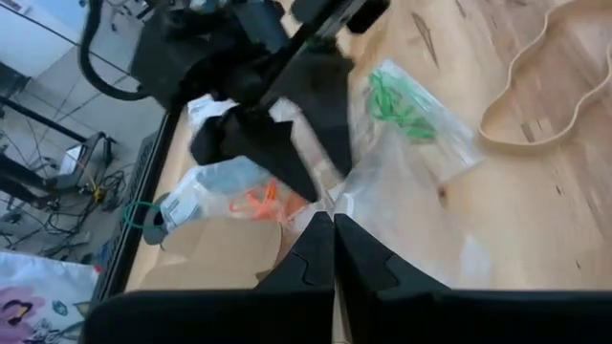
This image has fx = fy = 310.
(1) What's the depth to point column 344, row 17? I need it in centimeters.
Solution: It's 17 centimeters away.
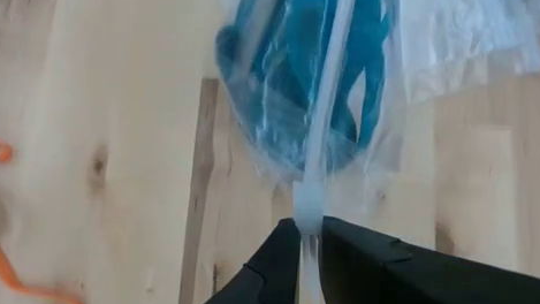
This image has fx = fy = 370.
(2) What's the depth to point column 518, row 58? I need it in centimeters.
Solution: It's 22 centimeters away.
